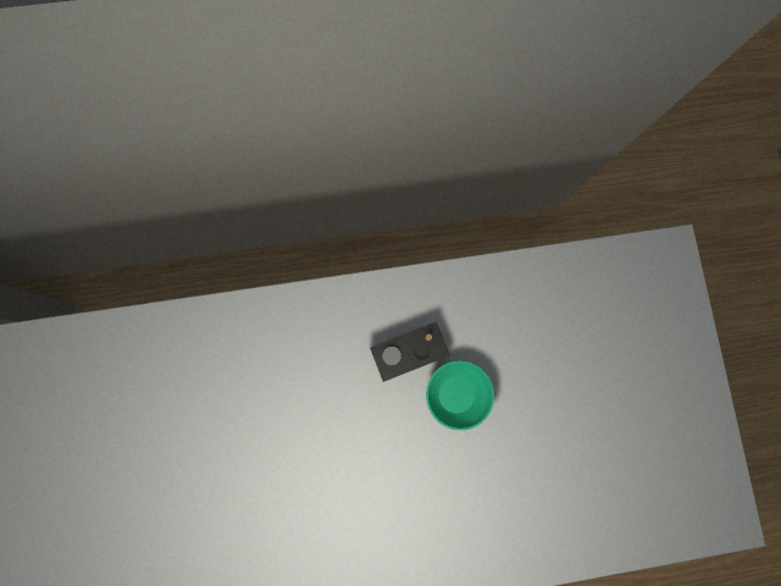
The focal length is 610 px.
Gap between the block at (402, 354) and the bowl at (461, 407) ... 0.01 m
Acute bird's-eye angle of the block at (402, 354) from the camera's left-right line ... 21 deg
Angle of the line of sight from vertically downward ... 9 deg
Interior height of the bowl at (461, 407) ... 0.04 m
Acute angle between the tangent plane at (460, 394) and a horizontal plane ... 0 deg
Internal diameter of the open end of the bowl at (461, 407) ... 0.12 m
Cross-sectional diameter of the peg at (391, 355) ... 0.03 m
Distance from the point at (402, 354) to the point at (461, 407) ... 0.16 m
